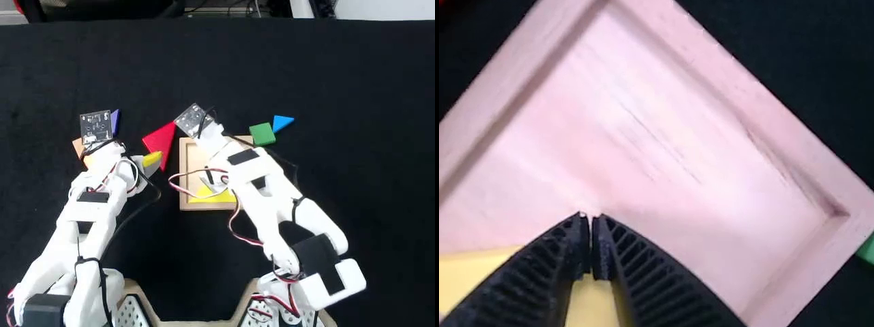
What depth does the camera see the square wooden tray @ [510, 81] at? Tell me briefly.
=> Roughly 12 cm.
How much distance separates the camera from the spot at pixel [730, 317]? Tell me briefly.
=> I'd estimate 9 cm.
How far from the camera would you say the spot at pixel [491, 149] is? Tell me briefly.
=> Somewhere near 12 cm.
